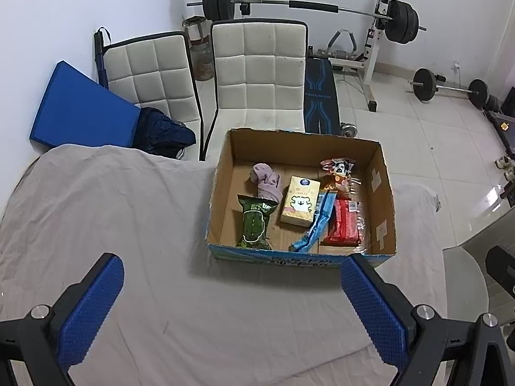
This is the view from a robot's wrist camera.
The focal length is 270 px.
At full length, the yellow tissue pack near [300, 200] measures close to 0.102 meters.
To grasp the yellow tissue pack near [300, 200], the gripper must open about 0.066 meters.
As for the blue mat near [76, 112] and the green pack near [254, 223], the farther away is the blue mat.
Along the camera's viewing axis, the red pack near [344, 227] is 0.493 meters out.
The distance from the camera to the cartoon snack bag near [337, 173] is 0.538 meters.
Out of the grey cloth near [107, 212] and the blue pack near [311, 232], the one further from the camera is the grey cloth.
